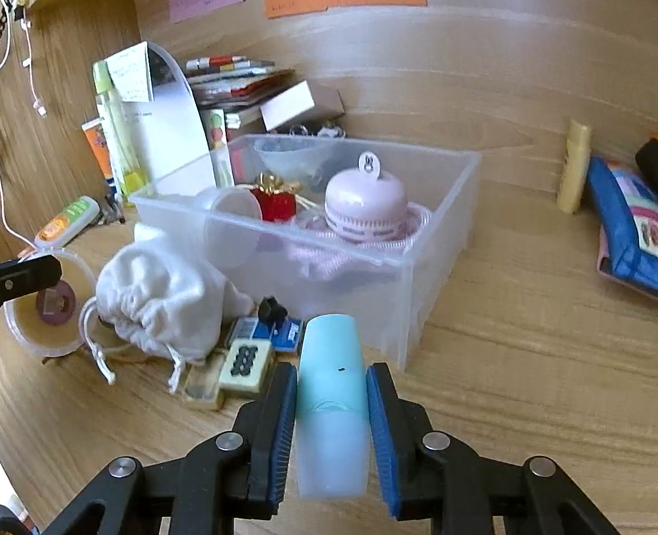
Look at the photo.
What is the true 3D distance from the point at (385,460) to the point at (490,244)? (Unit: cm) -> The distance is about 25.9 centimeters.
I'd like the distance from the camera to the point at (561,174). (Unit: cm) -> 33.8 centimeters, roughly.
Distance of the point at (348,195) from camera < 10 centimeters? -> no
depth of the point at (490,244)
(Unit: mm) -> Looks like 287 millimeters.
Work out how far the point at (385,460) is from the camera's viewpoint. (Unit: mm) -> 72 millimeters from the camera.
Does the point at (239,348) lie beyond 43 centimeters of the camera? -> no
